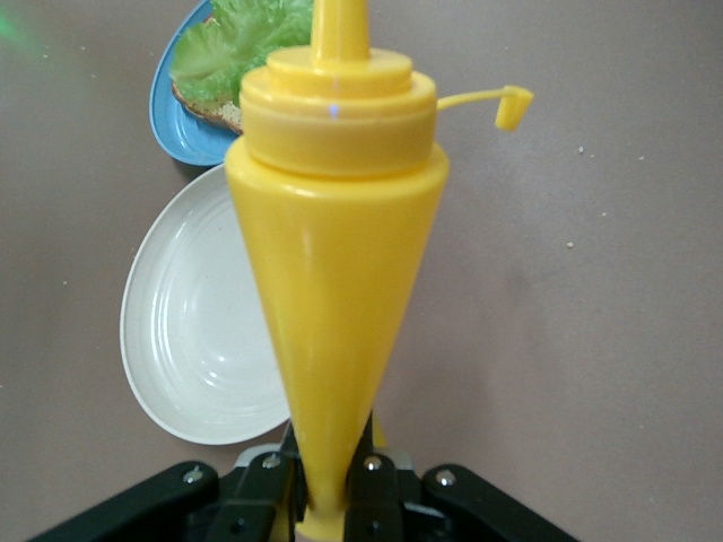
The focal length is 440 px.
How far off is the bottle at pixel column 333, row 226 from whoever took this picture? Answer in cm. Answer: Its depth is about 7.1 cm.
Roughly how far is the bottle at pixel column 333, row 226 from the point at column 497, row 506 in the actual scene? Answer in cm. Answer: Around 7.5 cm.
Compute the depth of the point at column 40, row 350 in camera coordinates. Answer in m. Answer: The camera is 0.394 m from the point at column 40, row 350.
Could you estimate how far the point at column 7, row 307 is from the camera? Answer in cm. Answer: That's 43.3 cm.
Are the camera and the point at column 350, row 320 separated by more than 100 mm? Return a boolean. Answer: False
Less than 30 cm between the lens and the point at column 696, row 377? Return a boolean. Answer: True
